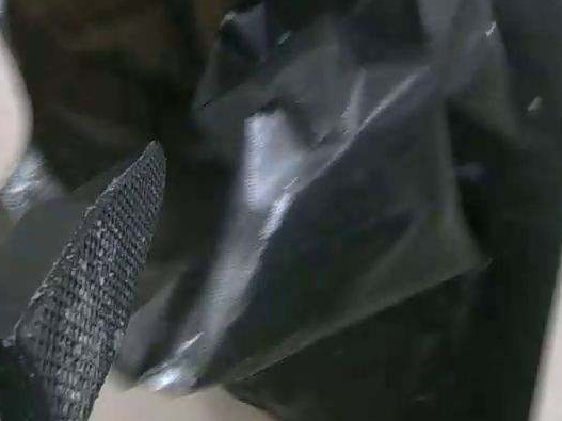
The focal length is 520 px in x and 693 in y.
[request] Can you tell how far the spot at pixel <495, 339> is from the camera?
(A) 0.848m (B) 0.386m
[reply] (B)
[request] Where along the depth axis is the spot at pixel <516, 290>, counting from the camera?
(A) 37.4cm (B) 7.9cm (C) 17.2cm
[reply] (A)
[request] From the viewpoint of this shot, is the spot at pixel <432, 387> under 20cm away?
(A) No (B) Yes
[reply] (A)
